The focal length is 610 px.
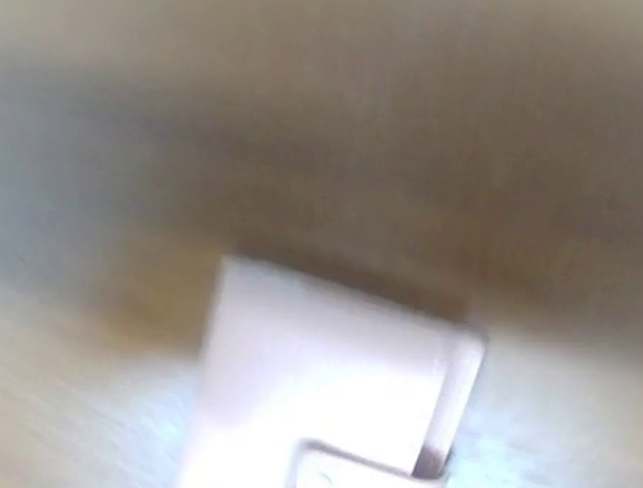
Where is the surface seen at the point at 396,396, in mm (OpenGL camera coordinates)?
(21, -43, -168)

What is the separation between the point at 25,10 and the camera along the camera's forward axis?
8.24 inches

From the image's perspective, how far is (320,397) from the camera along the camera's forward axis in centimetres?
17.2

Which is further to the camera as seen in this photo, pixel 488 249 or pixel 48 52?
pixel 48 52

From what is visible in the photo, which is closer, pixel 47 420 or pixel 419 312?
pixel 419 312

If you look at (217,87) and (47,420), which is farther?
(47,420)

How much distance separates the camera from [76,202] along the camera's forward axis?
0.206 m

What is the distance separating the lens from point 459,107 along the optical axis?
173 millimetres

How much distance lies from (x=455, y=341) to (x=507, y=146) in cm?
5.7

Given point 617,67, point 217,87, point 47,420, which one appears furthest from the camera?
point 47,420

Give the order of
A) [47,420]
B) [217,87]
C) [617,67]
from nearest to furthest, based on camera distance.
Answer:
[617,67] < [217,87] < [47,420]

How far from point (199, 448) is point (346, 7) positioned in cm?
14.5

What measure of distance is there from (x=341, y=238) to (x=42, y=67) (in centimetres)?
13.1

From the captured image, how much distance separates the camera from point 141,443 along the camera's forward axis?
20.3cm

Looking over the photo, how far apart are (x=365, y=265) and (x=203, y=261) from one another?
0.053m

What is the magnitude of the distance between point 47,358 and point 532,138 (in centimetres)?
18.7

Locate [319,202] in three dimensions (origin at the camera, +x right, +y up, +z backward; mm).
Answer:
(-1, 13, -185)

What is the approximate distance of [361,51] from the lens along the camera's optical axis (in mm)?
179

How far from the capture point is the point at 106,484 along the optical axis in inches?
8.23

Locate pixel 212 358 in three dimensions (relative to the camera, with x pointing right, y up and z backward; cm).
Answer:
(-3.2, -3.4, -18.0)

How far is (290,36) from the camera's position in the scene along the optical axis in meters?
0.184

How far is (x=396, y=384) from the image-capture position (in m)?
0.168
